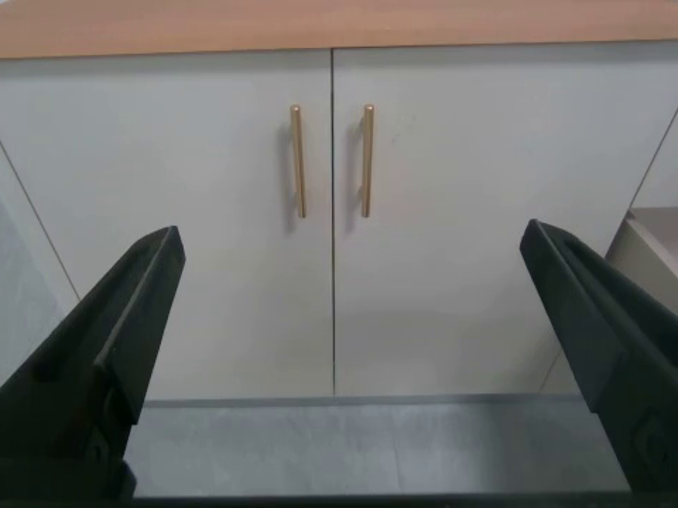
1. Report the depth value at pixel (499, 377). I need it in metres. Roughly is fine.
roughly 0.82 m
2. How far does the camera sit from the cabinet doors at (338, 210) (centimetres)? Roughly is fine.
roughly 57 cm
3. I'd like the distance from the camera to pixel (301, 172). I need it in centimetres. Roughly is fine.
roughly 51 cm
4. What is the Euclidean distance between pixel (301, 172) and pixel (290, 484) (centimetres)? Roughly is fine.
roughly 61 cm
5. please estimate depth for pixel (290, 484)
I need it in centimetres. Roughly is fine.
roughly 83 cm
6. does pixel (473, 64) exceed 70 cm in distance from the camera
no
